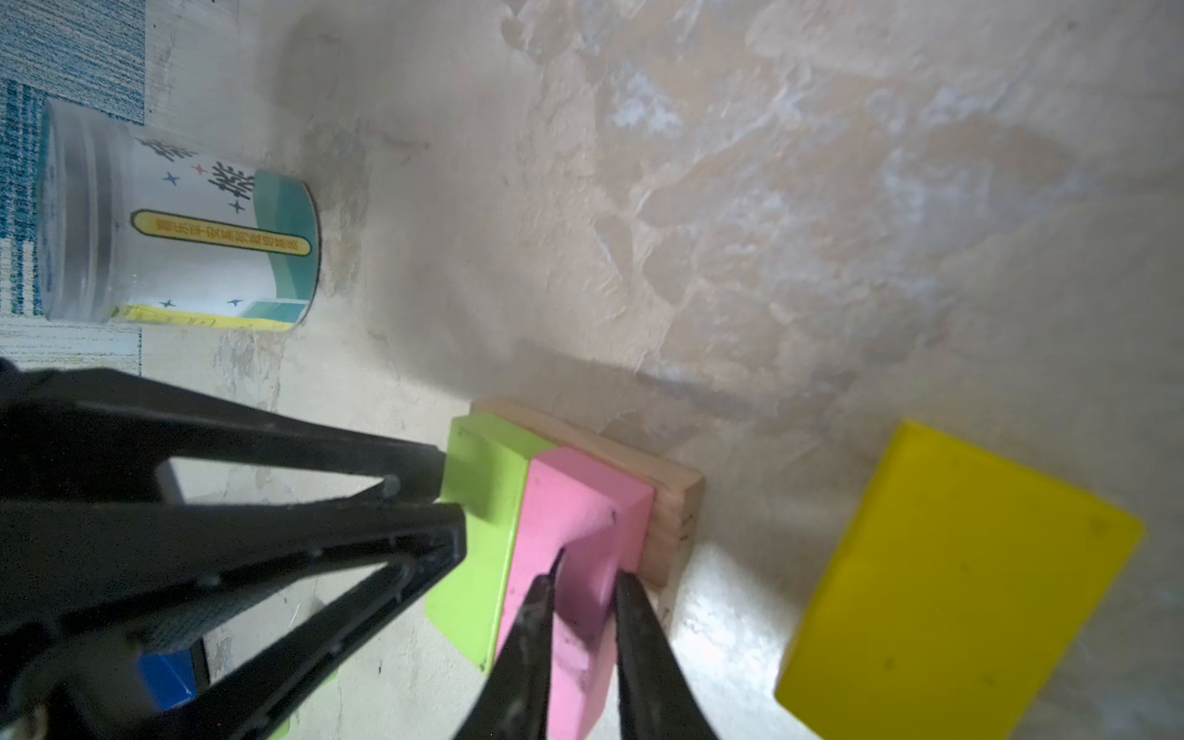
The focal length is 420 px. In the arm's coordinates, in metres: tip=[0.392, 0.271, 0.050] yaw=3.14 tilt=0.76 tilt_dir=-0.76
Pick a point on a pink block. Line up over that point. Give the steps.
Pink block: at (586, 507)
Spot straight below the gripper: (582, 601)
Error right in the picture ≈ 0.001 m
Error up in the picture ≈ 0.020 m
Picture right, in the arm's axes = (cos(yaw), sin(yaw)) = (cos(3.14), sin(3.14)) = (-1.000, 0.002)
Picture up, in the arm's axes = (-sin(yaw), cos(yaw)) = (-0.002, -1.000)
Move = error right · picture right + error up · picture up = 0.001 · (-1.000, 0.002) + 0.020 · (-0.002, -1.000) = (-0.001, -0.020) m
Goal = tip + move = (0.392, 0.271) + (-0.001, -0.020) = (0.391, 0.251) m
Distance to move = √((-0.001)² + (-0.020)²) = 0.02002 m
Lined up to begin with (within 0.02 m)? 0.02002 ≥ 0.02, so no
